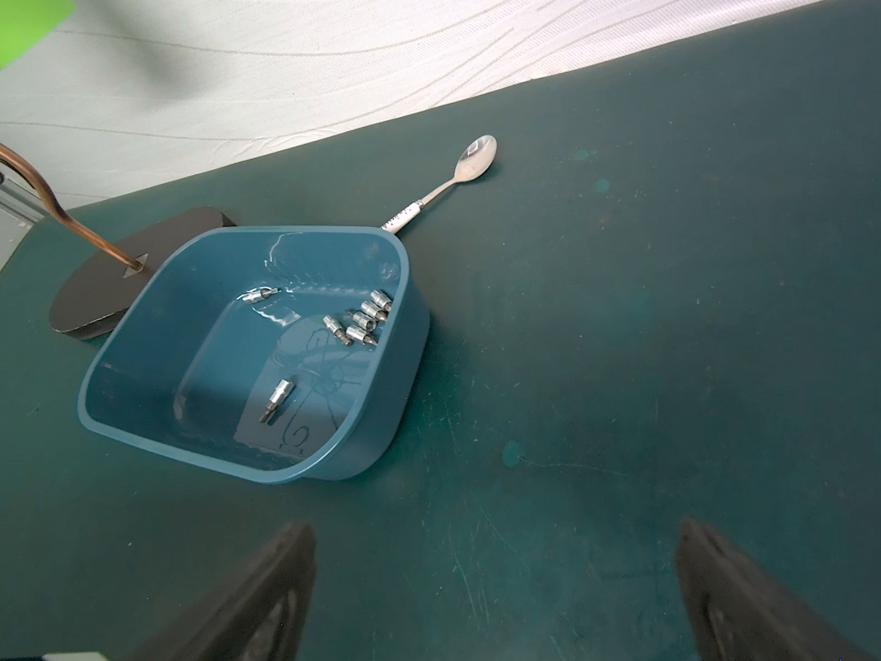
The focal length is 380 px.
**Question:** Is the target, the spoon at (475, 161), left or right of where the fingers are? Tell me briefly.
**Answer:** Left, no doubt.

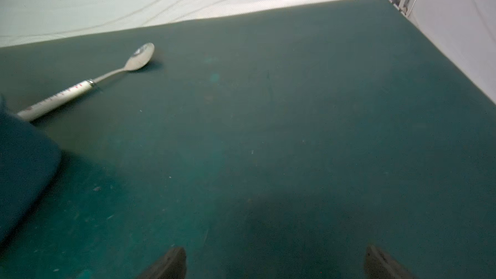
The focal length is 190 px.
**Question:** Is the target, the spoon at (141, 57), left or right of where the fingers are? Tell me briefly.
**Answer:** Left, no doubt.

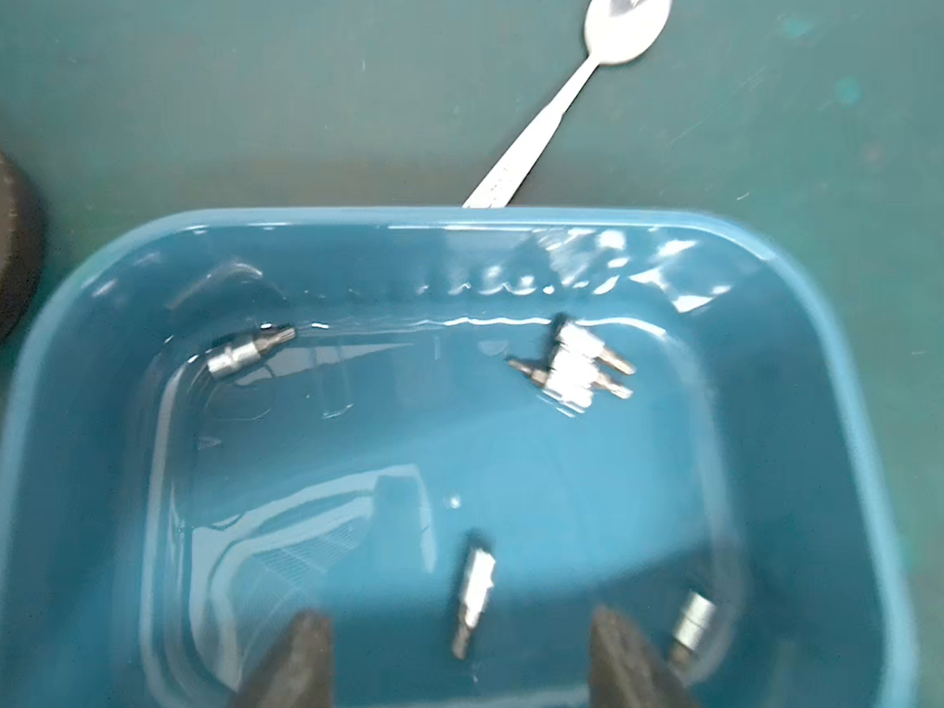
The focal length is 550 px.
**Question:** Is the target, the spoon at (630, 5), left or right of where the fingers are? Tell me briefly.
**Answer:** Right, no doubt.

